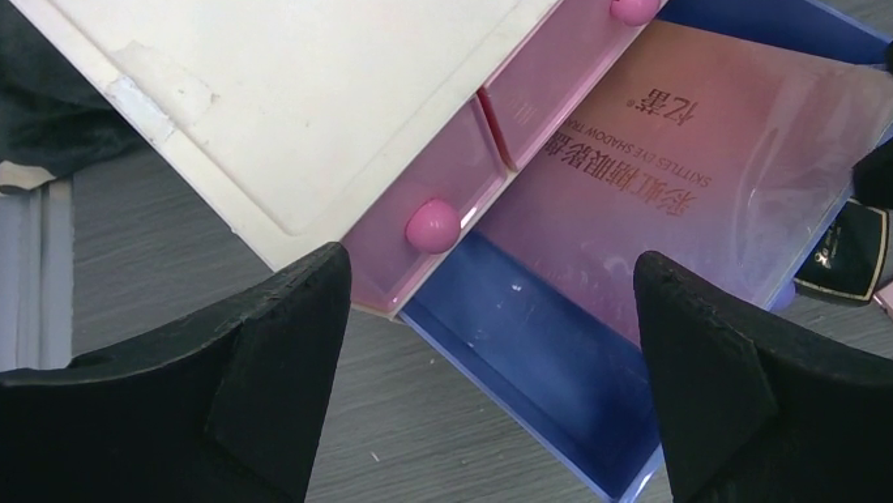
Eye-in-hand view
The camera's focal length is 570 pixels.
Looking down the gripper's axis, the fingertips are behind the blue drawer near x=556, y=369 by 0.033 m.
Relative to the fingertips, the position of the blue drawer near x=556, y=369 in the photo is lower.
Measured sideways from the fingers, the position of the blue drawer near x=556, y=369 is 0.033 m to the right.
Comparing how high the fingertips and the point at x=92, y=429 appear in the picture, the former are higher.
